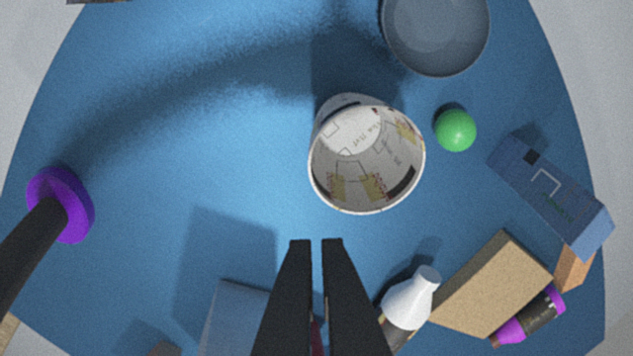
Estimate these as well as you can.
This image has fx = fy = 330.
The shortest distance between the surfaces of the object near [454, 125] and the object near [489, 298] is 0.150 metres.
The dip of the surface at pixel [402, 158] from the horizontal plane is 83 degrees.
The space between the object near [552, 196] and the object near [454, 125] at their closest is 0.049 metres.
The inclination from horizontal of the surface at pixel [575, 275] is 1 degree.
